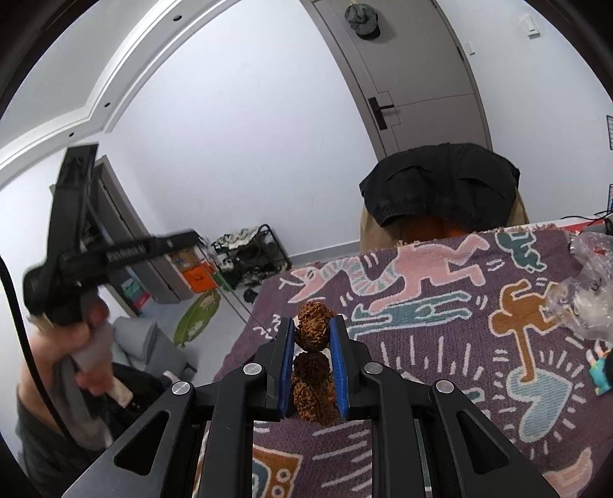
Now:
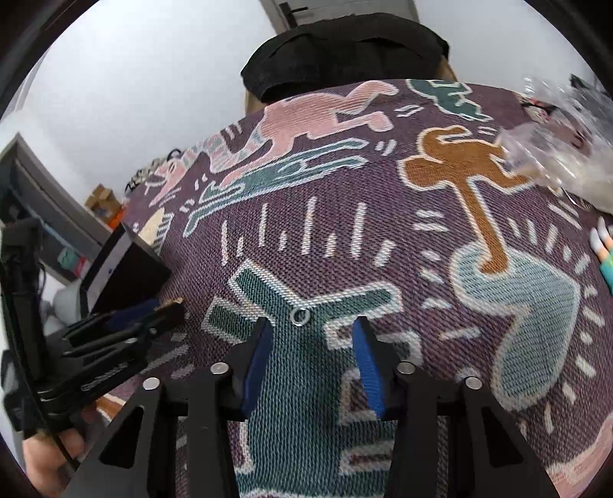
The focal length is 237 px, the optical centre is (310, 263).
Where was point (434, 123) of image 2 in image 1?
[510, 278]
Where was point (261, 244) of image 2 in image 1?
[413, 363]
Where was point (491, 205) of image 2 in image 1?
[532, 344]
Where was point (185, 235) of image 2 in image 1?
hidden
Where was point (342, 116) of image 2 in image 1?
[452, 266]
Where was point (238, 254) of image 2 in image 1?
[398, 367]
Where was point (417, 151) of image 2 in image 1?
[498, 307]
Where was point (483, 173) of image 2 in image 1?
[532, 322]
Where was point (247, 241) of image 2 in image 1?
[403, 360]
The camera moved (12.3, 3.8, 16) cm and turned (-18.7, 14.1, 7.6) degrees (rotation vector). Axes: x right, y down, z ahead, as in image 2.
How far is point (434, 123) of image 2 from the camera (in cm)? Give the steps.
In image 1: (510, 278)
Lens distortion: too large to triangulate
Depth ≈ 21.9 cm
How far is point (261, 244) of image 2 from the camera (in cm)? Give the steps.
In image 1: (413, 363)
Lens distortion: too large to triangulate
Depth ≈ 20.0 cm
